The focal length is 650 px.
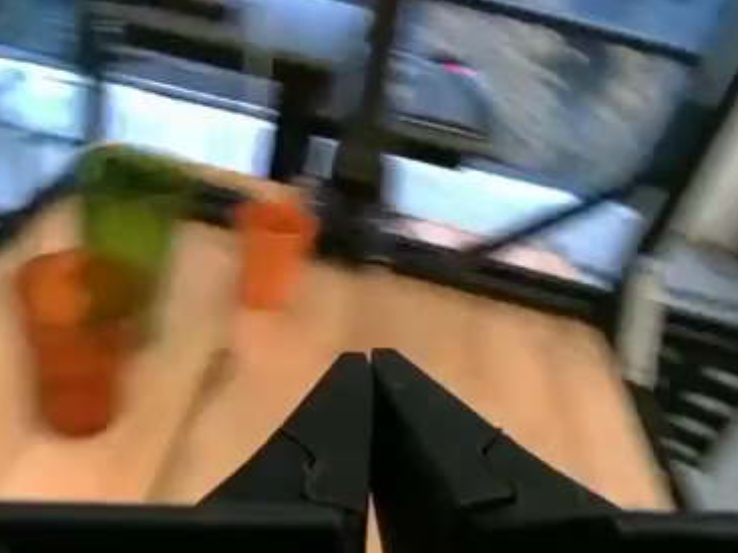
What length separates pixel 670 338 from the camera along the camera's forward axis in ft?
3.142

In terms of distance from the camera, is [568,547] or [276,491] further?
[276,491]

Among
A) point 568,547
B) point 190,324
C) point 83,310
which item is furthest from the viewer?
point 190,324

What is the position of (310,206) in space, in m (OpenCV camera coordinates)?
(-0.078, -0.093, 0.852)

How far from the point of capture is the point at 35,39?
301.0 cm

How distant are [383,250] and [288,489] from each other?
2.739ft

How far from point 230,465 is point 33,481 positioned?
6.50 inches

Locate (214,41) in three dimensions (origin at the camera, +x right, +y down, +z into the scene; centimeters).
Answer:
(-27.5, -41.6, 112.0)

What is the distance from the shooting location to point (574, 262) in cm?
96.9

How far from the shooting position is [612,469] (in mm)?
675

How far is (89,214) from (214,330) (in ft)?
0.570

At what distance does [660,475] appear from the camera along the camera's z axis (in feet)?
2.259

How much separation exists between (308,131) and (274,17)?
0.254 metres

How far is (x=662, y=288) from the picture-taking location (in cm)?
86.7

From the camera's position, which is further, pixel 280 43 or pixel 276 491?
pixel 280 43

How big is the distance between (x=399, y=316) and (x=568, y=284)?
292mm

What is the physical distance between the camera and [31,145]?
282.2 cm

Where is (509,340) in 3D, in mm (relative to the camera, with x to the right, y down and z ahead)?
(171, 79, 826)

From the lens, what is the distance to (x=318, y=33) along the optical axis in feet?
4.091

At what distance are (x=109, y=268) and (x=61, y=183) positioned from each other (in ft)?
1.359

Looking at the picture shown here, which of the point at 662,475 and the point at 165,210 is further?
the point at 662,475

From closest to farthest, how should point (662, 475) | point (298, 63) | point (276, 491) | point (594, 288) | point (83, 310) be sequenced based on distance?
point (276, 491)
point (83, 310)
point (662, 475)
point (594, 288)
point (298, 63)

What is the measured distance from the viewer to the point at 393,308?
0.813 m
